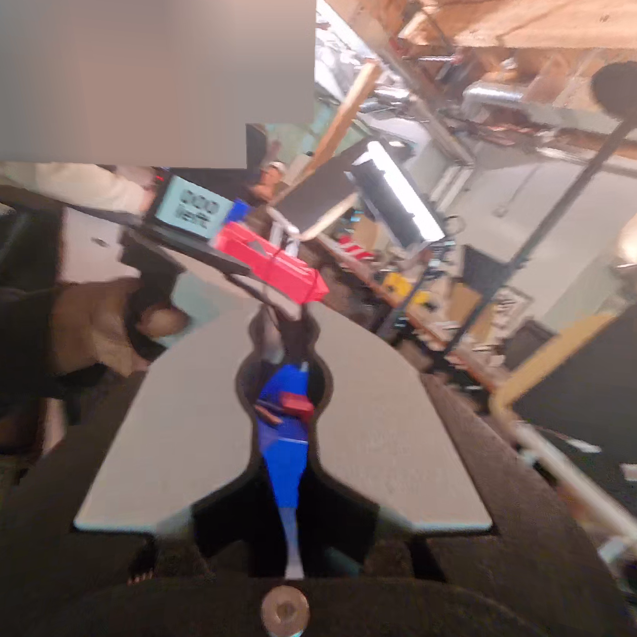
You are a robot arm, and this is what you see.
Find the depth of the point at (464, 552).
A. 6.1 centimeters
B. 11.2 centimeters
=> A
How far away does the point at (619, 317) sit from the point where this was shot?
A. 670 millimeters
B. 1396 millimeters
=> A
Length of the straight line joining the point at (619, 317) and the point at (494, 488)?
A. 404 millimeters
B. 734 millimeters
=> B
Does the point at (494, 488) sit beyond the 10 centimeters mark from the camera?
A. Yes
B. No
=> B
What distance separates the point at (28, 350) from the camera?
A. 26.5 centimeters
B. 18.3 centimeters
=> A
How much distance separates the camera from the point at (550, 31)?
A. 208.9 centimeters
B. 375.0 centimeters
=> B
